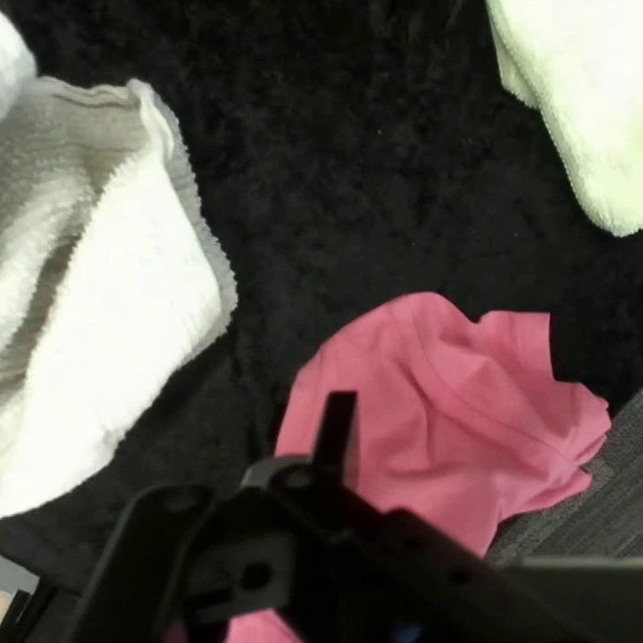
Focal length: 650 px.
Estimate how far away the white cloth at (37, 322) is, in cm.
25.1
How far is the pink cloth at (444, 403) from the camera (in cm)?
30.0
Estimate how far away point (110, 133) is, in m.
0.255
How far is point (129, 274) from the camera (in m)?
0.241
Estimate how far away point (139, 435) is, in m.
0.321
